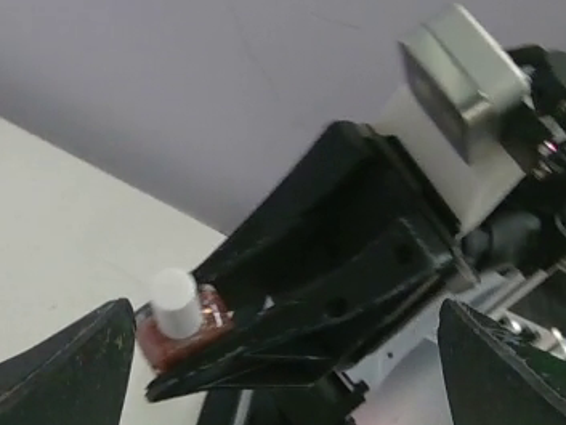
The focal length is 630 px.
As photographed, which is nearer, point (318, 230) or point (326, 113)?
point (318, 230)

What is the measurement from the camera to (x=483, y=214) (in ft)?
0.795

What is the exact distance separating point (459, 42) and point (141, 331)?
15.2 cm

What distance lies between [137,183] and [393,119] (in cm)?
66.1

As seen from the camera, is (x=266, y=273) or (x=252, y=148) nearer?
(x=266, y=273)

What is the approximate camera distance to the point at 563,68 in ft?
0.871

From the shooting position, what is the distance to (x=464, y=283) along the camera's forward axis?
0.235 meters

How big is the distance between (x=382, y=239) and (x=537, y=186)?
0.255 feet

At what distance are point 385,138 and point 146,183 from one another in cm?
65.3

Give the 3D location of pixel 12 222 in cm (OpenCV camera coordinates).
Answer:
(-29.5, 1.1, 68.8)

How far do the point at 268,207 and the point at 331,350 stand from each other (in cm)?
6.6

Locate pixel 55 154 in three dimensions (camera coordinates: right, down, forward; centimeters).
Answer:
(-28.1, -7.1, 78.4)

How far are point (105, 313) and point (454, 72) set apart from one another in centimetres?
13.6

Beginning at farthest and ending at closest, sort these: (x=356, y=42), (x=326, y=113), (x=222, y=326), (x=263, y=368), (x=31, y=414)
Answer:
(x=326, y=113) > (x=356, y=42) > (x=263, y=368) > (x=222, y=326) > (x=31, y=414)

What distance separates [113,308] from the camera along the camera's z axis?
13.7 centimetres

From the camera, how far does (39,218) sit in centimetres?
70.6

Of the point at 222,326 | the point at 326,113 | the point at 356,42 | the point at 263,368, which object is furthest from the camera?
the point at 326,113

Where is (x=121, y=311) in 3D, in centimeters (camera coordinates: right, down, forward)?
(-3.6, 2.2, 14.1)

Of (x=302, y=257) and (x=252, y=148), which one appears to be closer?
(x=302, y=257)

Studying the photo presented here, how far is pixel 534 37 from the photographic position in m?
0.668

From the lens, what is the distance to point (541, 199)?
0.272 m

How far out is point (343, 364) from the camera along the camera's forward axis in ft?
0.929

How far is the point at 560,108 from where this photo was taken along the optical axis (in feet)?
0.693
